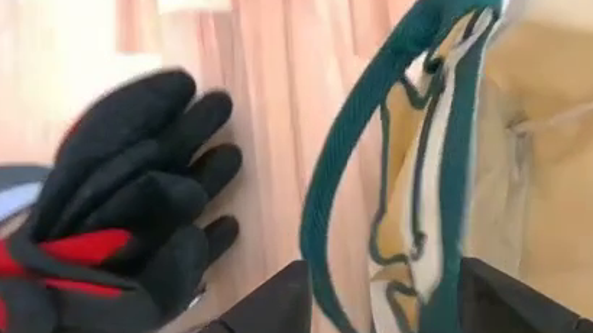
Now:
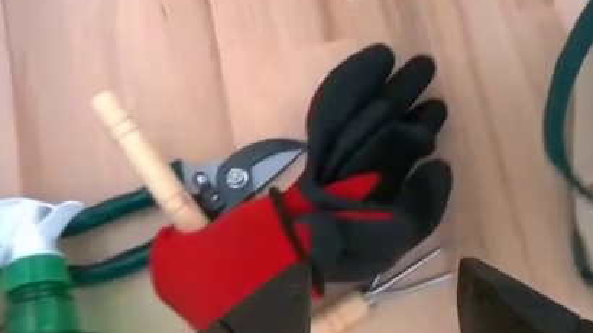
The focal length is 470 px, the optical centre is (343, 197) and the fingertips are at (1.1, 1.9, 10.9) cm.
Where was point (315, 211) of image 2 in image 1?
[20, 275]
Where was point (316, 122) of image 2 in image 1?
[69, 154]
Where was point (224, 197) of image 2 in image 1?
out of view
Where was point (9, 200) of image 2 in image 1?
out of view
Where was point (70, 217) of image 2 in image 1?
out of view
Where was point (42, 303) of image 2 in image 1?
out of view
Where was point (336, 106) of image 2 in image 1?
[101, 137]
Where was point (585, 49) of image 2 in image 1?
[365, 118]
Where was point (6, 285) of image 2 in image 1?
out of view
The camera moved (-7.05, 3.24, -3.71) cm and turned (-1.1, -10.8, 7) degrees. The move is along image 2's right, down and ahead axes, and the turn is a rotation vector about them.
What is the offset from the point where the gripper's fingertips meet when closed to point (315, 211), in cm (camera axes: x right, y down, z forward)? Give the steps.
Same point in image 1: (20, 275)
Lens distortion: small
Without the rotation = (20, 275) rotated by (1.1, 10.8, -7) degrees = (147, 288)
Disparity in x = 147 - 315 = -168 px
Pixels from centre = 147 - 343 = -196 px
Depth = (focal length · move right - pixels from centre · move ahead) / disparity = (470 · (-7.05) - (-196) · (-3.71)) / (-168) = (-3313.5 - 727.16) / (-168) = -4040.66 / (-168) = 24.1 cm
Right of the camera = (x - centre x) · depth / focal length = (315 - 343) · 24.1 / 470 = -1.4 cm
Down from the camera = (y - centre y) · depth / focal length = (211 - 197) · 24.1 / 470 = 0.7 cm
From the fingertips = (right, down, depth) - fingertips = (-1.4, 0.7, 24.1) - (1.1, 1.9, 10.9) = (-2.5, -1.2, 13.2) cm
If I closed now, would that point be between the fingertips? no
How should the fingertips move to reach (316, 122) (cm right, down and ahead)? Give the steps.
Same point in image 1: (69, 154)
Lens distortion: small
Without the rotation = (69, 154) rotated by (1.1, 10.8, -7) degrees = (173, 175)
Disparity in x = 173 - 316 = -143 px
Pixels from centre = 173 - 343 = -170 px
Depth = (focal length · move right - pixels from centre · move ahead) / disparity = (470 · (-7.05) - (-170) · (-3.71)) / (-143) = (-3313.5 - 630.7) / (-143) = -3944.2 / (-143) = 27.6 cm
Right of the camera = (x - centre x) · depth / focal length = (316 - 343) · 27.6 / 470 = -1.6 cm
Down from the camera = (y - centre y) · depth / focal length = (122 - 197) · 27.6 / 470 = -4.4 cm
From the fingertips = (right, down, depth) - fingertips = (-1.6, -4.4, 27.6) - (1.1, 1.9, 10.9) = (-2.7, -6.3, 16.7) cm
If I closed now, would that point be between the fingertips? no
